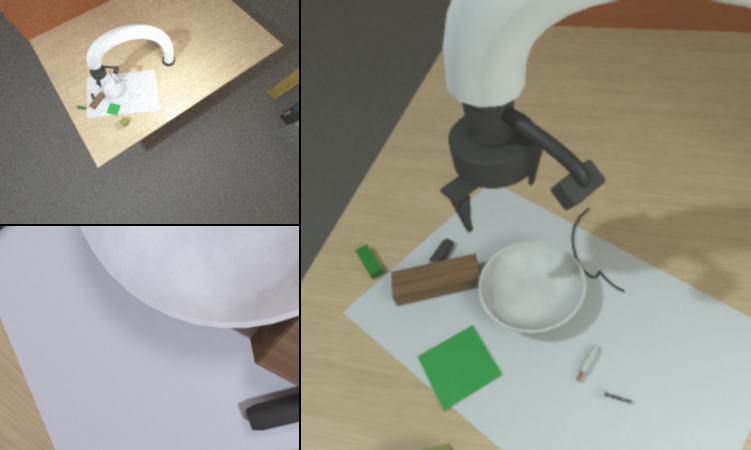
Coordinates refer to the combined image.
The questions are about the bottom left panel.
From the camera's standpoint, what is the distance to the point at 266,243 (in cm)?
20.7

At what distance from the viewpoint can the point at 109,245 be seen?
0.631 feet

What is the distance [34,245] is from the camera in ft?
0.73

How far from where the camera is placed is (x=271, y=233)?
0.675ft

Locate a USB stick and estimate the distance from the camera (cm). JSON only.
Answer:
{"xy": [287, 411], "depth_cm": 25.6}

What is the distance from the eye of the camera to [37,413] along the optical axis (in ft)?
0.94
